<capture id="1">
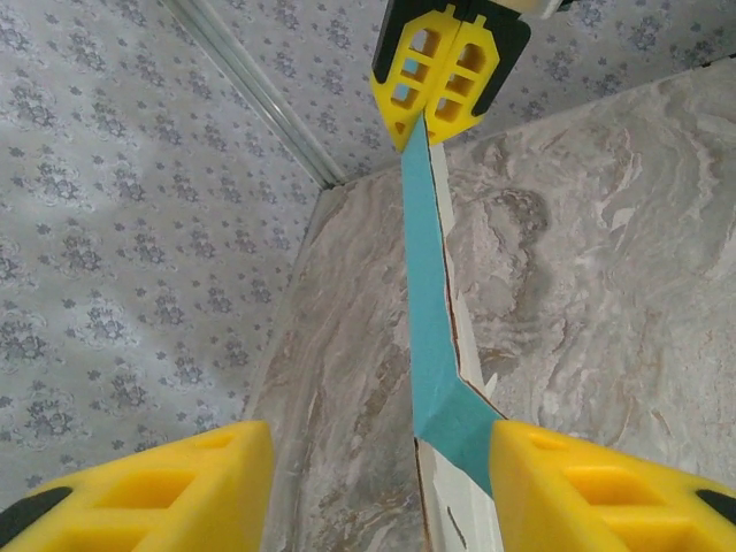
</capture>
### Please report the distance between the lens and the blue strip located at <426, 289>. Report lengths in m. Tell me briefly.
About 0.13 m from the camera.

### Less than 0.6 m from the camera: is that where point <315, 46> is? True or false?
false

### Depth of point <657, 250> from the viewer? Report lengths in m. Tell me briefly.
It's roughly 0.47 m from the lens.

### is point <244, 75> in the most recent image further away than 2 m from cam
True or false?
false

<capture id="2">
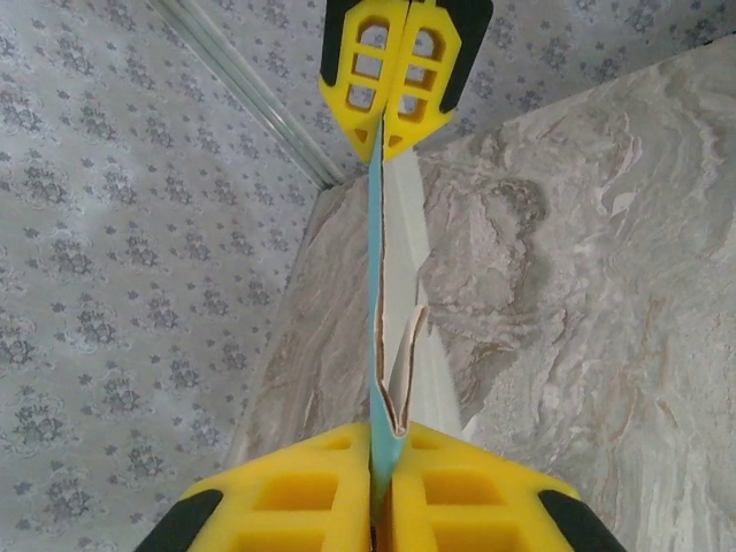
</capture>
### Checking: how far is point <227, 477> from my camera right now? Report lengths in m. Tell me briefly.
0.07 m or so.

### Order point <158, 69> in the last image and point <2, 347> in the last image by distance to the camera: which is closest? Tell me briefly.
Point <2, 347> in the last image, it seems.

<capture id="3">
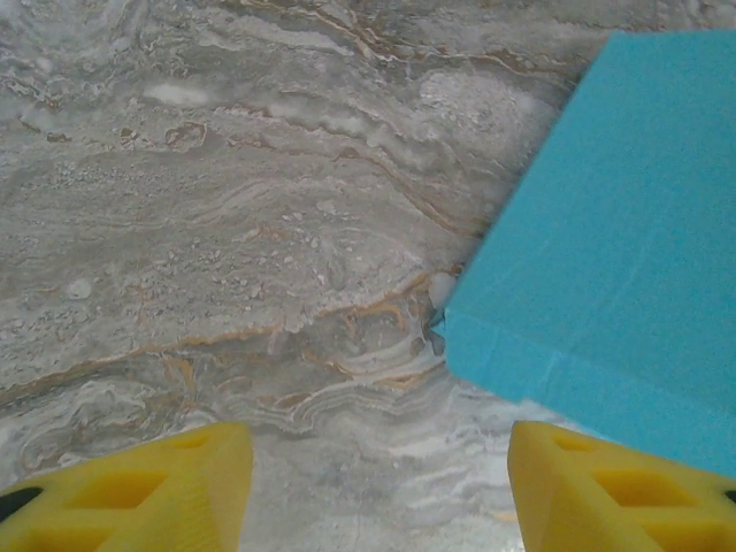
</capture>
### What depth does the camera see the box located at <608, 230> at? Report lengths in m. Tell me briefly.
About 0.19 m.

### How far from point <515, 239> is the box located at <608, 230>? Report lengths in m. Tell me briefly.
Approximately 0.04 m.

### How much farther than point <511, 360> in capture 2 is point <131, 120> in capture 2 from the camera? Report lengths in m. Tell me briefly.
The gap is 0.17 m.

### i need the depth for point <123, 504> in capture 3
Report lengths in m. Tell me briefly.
Estimated at 0.07 m.

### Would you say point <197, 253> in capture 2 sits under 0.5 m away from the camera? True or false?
false

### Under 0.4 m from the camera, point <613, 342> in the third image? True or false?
true

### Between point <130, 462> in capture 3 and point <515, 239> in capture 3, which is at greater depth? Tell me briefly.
The farther one is point <515, 239> in capture 3.

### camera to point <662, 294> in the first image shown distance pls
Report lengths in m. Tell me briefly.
Somewhere near 0.44 m.

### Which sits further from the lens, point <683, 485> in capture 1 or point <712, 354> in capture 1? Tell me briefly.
Probably point <712, 354> in capture 1.

